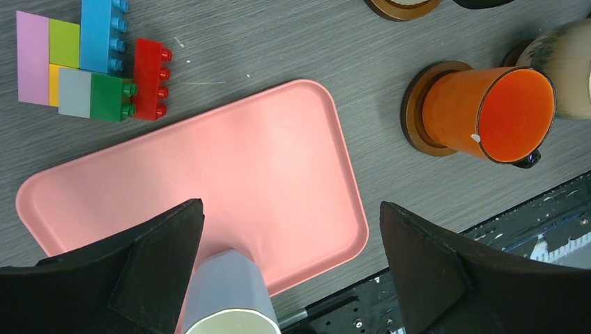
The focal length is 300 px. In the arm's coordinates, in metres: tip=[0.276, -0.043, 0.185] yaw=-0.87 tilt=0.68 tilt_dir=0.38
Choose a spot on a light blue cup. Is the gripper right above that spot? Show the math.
Light blue cup: pixel (226, 296)
Where the gripper would land: (252, 148)
Error right in the picture ≈ -0.034 m
Error up in the picture ≈ -0.102 m
Picture right, in the arm's axes = (cos(yaw), sin(yaw)) = (cos(-0.87), sin(-0.87)) = (0.645, -0.764)
Picture up, in the arm's axes = (-sin(yaw), cos(yaw)) = (0.764, 0.645)
Move = error right × picture right + error up × picture up = -0.034 × (0.645, -0.764) + (-0.102) × (0.764, 0.645) = (-0.100, -0.040) m
Goal = tip + move = (0.276, -0.043) + (-0.100, -0.040) = (0.176, -0.083) m
Length of the move = √((-0.100)² + (-0.040)²) = 0.108 m
Lined up (within 0.02 m)? 0.108 ≥ 0.02, so no
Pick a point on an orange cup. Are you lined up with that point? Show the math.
Orange cup: pixel (488, 115)
Where the gripper would land: (252, 148)
Error right in the picture ≈ 0.211 m
Error up in the picture ≈ 0.036 m
Picture right, in the arm's axes = (cos(yaw), sin(yaw)) = (cos(-0.87), sin(-0.87)) = (0.645, -0.764)
Picture up, in the arm's axes = (-sin(yaw), cos(yaw)) = (0.764, 0.645)
Move = error right × picture right + error up × picture up = 0.211 × (0.645, -0.764) + 0.036 × (0.764, 0.645) = (0.164, -0.138) m
Goal = tip + move = (0.276, -0.043) + (0.164, -0.138) = (0.440, -0.181) m
Length of the move = √(0.164² + (-0.138)²) = 0.214 m
Lined up (within 0.02 m)? 0.214 ≥ 0.02, so no
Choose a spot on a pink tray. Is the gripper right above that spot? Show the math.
Pink tray: pixel (208, 167)
Where the gripper would land: (252, 148)
Error right in the picture ≈ -0.045 m
Error up in the picture ≈ -0.017 m
Picture right, in the arm's axes = (cos(yaw), sin(yaw)) = (cos(-0.87), sin(-0.87)) = (0.645, -0.764)
Picture up, in the arm's axes = (-sin(yaw), cos(yaw)) = (0.764, 0.645)
Move = error right × picture right + error up × picture up = -0.045 × (0.645, -0.764) + (-0.017) × (0.764, 0.645) = (-0.042, 0.023) m
Goal = tip + move = (0.276, -0.043) + (-0.042, 0.023) = (0.234, -0.020) m
Length of the move = √((-0.042)² + 0.023²) = 0.048 m
Lined up (within 0.02 m)? 0.048 ≥ 0.02, so no
